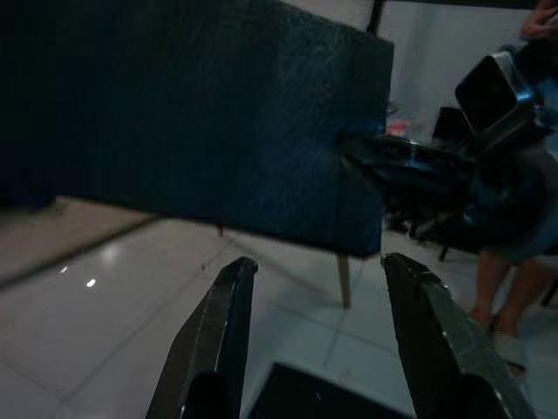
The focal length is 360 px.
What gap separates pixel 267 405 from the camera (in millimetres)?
846

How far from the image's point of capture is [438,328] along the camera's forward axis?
0.074 metres

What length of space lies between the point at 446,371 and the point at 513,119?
146mm

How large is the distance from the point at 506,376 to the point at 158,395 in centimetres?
6.2

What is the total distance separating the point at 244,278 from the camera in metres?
0.091

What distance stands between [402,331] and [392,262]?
1.8cm

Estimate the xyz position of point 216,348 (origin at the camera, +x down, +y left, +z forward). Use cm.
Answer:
(2.7, 1.3, 6.8)

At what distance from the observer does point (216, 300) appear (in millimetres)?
81

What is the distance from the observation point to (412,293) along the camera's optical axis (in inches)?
3.05

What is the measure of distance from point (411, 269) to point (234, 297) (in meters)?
0.042

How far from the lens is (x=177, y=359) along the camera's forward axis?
0.229 feet

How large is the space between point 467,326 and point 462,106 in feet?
0.514

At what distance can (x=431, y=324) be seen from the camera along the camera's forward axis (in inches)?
3.00

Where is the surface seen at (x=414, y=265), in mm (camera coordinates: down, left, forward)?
(15, -35, 94)

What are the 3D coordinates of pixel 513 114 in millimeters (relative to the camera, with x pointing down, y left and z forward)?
(-45, -111, 169)

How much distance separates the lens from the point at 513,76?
0.172m

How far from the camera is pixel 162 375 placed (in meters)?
0.070

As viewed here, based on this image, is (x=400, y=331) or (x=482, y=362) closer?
(x=482, y=362)

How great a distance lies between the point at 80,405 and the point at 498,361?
1.046 metres
